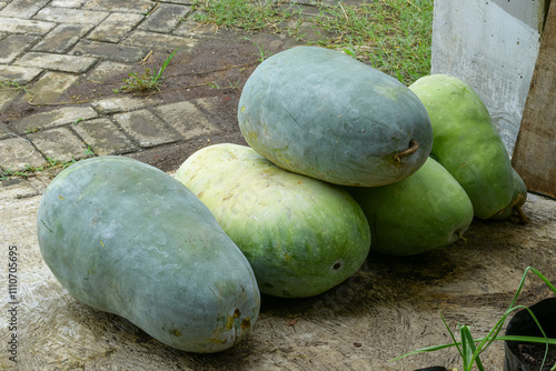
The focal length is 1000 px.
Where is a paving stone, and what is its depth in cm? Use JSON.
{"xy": [56, 118], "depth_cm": 237.7}
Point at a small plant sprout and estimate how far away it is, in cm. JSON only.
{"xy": [146, 79], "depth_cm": 253.5}
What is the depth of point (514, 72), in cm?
181.1
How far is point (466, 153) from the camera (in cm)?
152.1
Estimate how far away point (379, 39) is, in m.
2.693
